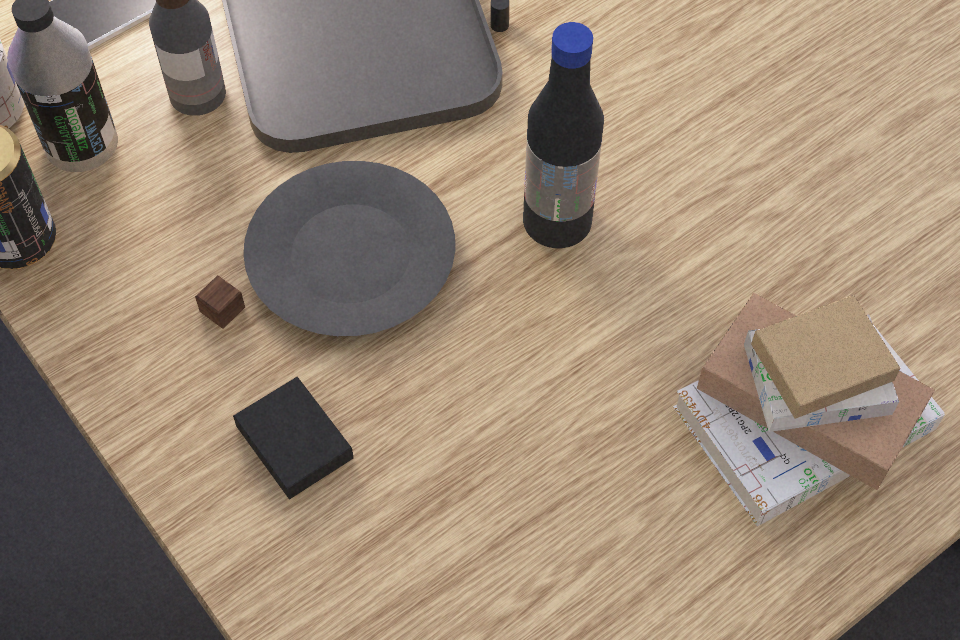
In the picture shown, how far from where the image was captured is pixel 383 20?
4.506 ft

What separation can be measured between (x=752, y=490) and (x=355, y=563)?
0.305 metres

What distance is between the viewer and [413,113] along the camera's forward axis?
4.251ft

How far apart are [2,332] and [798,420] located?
4.994ft

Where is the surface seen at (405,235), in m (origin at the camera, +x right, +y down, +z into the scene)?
(-0.064, -0.072, 1.245)

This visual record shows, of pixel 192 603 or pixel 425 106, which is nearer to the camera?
pixel 425 106

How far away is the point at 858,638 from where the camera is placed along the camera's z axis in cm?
199.4

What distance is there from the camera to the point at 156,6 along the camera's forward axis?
1.226 m

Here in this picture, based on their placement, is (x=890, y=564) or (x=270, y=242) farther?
(x=270, y=242)

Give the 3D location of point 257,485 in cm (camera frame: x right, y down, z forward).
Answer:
(-17.3, 12.8, 112.8)

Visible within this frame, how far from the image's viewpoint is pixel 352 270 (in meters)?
1.226

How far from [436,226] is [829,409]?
370mm

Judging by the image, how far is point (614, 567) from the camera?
1094mm

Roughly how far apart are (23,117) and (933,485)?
84.8 centimetres

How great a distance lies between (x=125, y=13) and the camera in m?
1.370

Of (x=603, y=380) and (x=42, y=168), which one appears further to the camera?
(x=42, y=168)

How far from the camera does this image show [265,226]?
1238 mm

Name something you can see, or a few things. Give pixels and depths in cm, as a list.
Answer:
- box (824, 356): 106.7 cm
- block (220, 301): 118.3 cm
